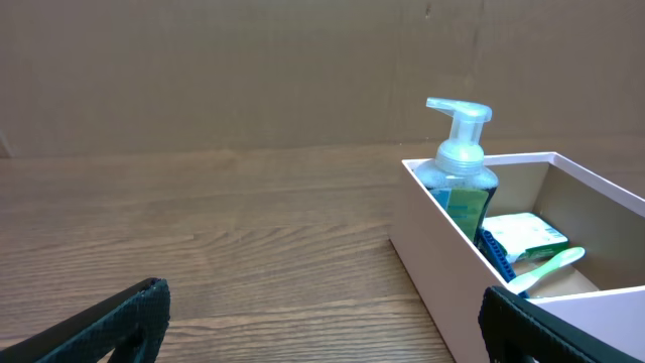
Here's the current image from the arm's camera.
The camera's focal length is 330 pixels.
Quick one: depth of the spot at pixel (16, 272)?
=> 33.3 cm
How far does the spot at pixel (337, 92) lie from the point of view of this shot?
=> 58.3 cm
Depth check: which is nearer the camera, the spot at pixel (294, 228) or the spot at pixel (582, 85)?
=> the spot at pixel (294, 228)
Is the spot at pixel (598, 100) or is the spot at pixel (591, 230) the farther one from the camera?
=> the spot at pixel (598, 100)
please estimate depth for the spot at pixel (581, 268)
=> 34.2 cm
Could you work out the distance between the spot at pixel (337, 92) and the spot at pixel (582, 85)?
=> 49.7 cm
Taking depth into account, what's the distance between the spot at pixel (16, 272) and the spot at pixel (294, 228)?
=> 29.1 cm
